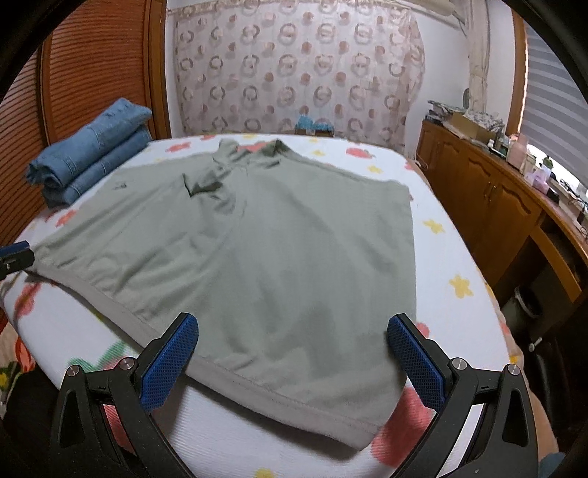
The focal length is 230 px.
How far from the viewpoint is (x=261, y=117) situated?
73.40 inches

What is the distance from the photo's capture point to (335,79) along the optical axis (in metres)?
1.562

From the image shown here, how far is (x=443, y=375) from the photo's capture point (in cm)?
6.4

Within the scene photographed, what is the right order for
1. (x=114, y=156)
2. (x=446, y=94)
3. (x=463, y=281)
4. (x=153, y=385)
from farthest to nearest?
(x=446, y=94) → (x=114, y=156) → (x=463, y=281) → (x=153, y=385)

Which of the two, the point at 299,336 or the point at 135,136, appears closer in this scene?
the point at 299,336

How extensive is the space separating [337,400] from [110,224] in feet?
0.871

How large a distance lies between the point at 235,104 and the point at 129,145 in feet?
6.018

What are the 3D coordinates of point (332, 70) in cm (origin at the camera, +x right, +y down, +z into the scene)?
(35.9, -155.8, 151.2)

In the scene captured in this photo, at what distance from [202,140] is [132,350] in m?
0.484

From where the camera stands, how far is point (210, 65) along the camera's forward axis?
153.2 cm

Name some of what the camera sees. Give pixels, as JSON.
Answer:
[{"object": "cluttered wooden sideboard", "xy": [488, 191]}, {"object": "wooden louvred wardrobe", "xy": [92, 66]}]

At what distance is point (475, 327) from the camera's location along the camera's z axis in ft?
0.392

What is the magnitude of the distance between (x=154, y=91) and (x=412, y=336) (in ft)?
5.080

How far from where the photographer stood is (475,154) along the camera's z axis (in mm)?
1044

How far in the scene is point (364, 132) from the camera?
1801mm

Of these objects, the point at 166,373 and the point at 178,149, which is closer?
the point at 166,373

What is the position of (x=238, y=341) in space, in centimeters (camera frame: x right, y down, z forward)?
(-2.8, 4.6, 12.1)

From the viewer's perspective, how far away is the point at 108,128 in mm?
311
